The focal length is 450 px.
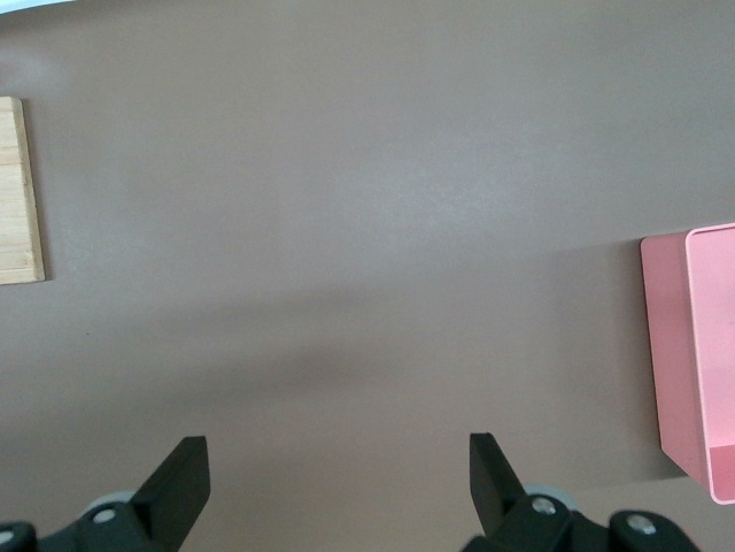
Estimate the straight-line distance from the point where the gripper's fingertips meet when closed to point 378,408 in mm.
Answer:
459

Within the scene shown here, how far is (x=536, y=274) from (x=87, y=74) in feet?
2.11

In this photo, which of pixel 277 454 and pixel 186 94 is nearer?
pixel 186 94

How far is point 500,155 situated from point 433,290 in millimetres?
195

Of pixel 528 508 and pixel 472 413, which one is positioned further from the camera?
pixel 472 413

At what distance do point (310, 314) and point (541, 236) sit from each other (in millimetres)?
323

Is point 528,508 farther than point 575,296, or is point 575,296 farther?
point 575,296

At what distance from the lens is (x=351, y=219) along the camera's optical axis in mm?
586

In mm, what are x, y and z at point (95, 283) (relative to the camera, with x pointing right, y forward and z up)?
(-370, 595, -8)

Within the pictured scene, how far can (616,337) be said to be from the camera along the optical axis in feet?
1.96

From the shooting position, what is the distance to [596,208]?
0.58m

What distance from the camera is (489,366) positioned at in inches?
23.65

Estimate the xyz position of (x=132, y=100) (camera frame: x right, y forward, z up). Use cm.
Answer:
(-31.0, 57.5, 23.1)

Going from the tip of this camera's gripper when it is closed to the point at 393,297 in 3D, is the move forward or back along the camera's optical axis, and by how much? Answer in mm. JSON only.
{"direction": "forward", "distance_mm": 430}

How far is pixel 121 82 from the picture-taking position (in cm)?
57.3

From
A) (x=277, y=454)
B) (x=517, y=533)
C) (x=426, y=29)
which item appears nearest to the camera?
(x=517, y=533)

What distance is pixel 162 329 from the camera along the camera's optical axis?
0.60 metres

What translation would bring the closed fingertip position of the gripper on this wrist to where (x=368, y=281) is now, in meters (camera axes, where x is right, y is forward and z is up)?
(0.008, 0.429, 0.055)

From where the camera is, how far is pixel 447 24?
0.56 meters

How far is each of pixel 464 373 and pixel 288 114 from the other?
1.357 feet

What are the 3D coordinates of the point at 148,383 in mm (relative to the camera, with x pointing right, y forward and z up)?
(-304, 606, -145)

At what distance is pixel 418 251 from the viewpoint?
589mm

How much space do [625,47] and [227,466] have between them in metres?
0.77

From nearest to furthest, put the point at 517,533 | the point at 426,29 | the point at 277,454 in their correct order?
the point at 517,533, the point at 426,29, the point at 277,454

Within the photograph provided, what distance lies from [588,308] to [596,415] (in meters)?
0.15

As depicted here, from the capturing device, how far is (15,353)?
603 mm

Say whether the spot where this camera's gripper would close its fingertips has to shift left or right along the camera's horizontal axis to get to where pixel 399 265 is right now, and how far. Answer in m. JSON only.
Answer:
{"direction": "right", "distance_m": 0.049}
